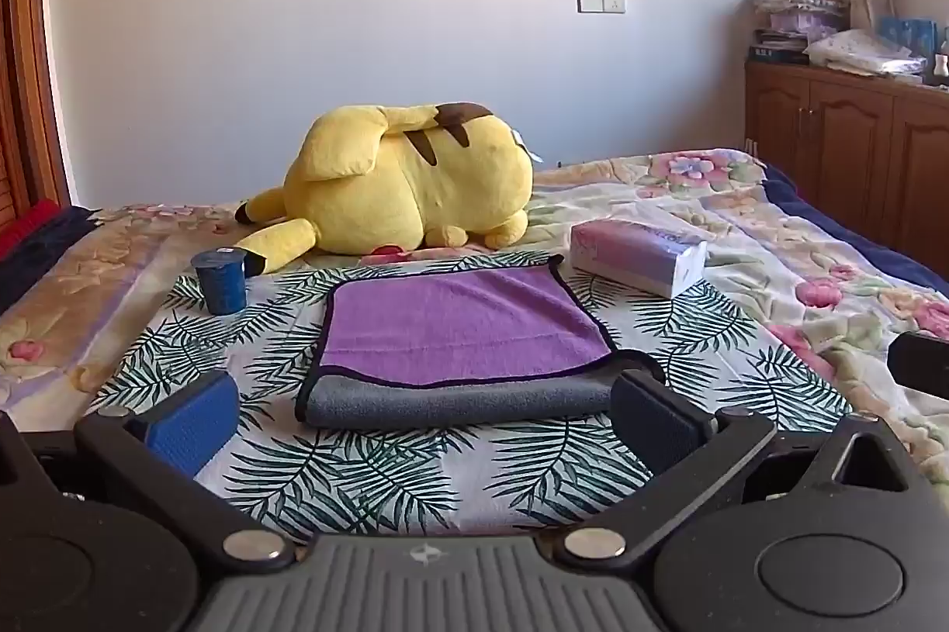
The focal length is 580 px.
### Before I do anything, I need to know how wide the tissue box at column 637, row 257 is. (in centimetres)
~7.6 centimeters

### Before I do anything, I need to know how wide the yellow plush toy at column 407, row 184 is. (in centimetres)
~22.1 centimeters

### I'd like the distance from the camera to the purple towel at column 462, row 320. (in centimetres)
~61.3 centimeters

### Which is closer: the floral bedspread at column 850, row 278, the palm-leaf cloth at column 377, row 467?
the palm-leaf cloth

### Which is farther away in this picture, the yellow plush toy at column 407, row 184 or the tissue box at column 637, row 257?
the yellow plush toy

